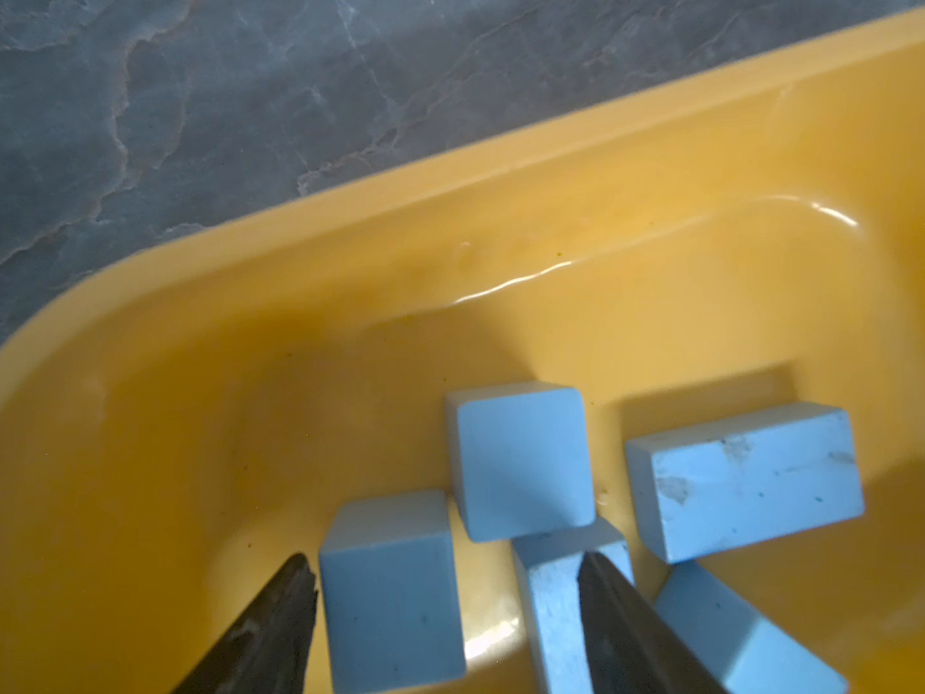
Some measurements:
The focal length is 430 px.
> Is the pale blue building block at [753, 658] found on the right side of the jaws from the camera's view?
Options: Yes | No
Yes
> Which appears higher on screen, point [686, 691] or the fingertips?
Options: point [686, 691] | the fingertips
the fingertips
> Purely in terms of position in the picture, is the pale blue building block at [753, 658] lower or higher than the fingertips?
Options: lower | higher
lower
